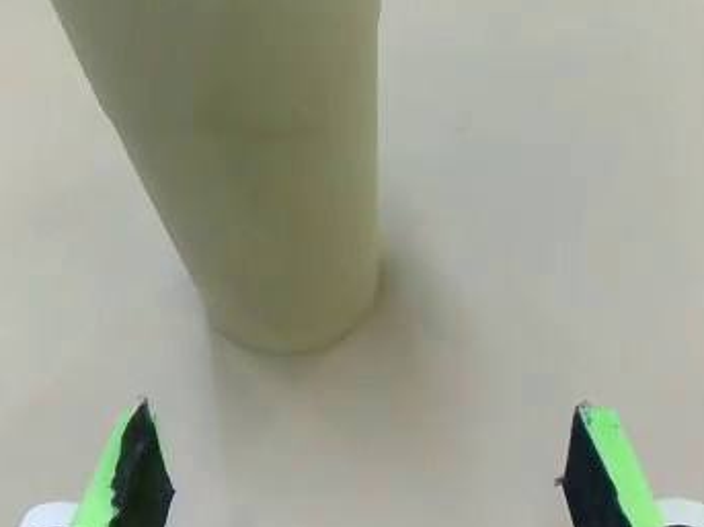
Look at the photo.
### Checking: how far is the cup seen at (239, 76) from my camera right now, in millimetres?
Seen from the camera, the cup seen at (239, 76) lies at a depth of 158 mm.

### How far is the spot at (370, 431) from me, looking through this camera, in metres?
Seen from the camera, the spot at (370, 431) lies at a depth of 0.242 m.

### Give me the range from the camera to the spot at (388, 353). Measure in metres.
The distance between the lens and the spot at (388, 353) is 0.260 m.

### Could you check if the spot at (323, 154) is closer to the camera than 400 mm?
yes

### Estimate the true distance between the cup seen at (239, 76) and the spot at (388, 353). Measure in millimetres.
The distance of the cup seen at (239, 76) from the spot at (388, 353) is about 131 mm.

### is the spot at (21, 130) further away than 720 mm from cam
no

